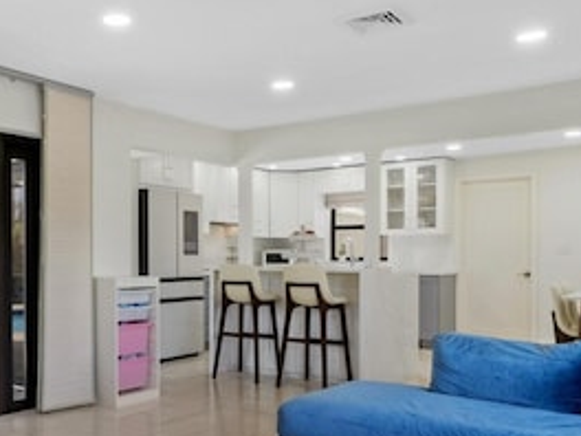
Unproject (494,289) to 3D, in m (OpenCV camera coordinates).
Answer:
(2.39, 0.91, 8.85)

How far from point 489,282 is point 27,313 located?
19.3 ft

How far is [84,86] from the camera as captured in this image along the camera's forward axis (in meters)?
5.20

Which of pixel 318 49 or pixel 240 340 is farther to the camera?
pixel 240 340

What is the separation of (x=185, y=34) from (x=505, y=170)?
562cm

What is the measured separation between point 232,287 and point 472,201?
3809 millimetres

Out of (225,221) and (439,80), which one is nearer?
(439,80)

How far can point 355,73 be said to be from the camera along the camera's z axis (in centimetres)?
521

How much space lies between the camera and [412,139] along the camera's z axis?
6253 mm

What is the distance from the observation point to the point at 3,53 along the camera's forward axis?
4287 millimetres

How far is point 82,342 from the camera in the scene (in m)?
5.15

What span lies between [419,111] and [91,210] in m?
2.92

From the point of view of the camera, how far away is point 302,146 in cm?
685

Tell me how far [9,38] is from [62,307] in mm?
2038

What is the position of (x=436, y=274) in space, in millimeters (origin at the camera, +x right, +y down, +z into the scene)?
(1718, 717, 8776)

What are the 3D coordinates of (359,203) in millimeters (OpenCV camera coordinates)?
(852, -161, 9392)

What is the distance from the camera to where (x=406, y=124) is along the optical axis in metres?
6.30

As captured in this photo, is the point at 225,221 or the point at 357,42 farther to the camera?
the point at 225,221

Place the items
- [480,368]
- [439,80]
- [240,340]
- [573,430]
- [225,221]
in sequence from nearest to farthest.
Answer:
1. [573,430]
2. [480,368]
3. [439,80]
4. [240,340]
5. [225,221]

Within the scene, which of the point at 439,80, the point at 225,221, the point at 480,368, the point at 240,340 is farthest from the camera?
the point at 225,221

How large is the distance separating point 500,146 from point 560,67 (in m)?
3.13

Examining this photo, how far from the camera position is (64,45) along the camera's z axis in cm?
419

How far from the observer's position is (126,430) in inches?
174
